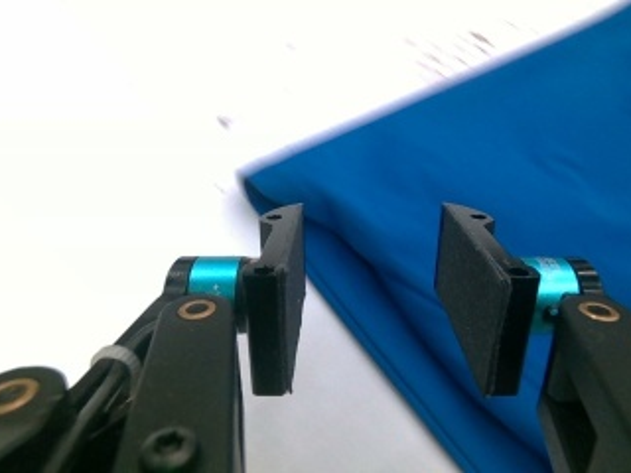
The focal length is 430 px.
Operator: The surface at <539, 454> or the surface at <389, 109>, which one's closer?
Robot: The closer one is the surface at <539, 454>.
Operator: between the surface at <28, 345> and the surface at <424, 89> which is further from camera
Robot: The surface at <424, 89>, by depth.
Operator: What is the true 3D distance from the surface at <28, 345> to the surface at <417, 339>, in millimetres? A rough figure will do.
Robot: Around 138 mm.
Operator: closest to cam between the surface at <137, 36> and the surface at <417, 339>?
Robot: The surface at <417, 339> is nearer.
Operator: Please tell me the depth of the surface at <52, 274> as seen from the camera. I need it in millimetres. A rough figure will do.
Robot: The camera is 168 mm from the surface at <52, 274>.
